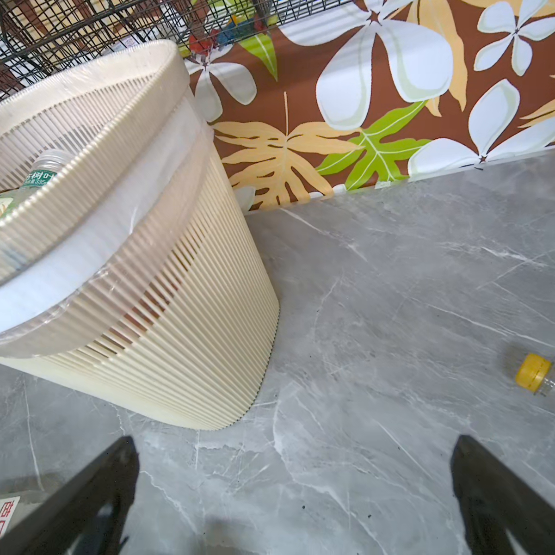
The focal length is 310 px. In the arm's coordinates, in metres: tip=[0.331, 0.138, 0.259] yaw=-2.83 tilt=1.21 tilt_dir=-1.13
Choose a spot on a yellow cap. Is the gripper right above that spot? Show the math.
Yellow cap: pixel (533, 368)
Spot straight below the gripper: (377, 531)
Offset right in the image ≈ 0.154 m
Offset up in the image ≈ 0.100 m
Image right, in the arm's axes = (cos(yaw), sin(yaw)) = (cos(-2.83), sin(-2.83)) = (-0.952, -0.307)
Image up, in the arm's axes = (-sin(yaw), cos(yaw)) = (0.307, -0.952)
Move = offset right × image right + offset up × image up = 0.154 × (-0.952, -0.307) + 0.100 × (0.307, -0.952) = (-0.116, -0.142) m
New position = tip + move = (0.331, 0.138) + (-0.116, -0.142) = (0.215, -0.004) m
Distance to move = √((-0.116)² + (-0.142)²) = 0.183 m
Lined up (within 0.02 m)? 0.183 ≥ 0.02, so no
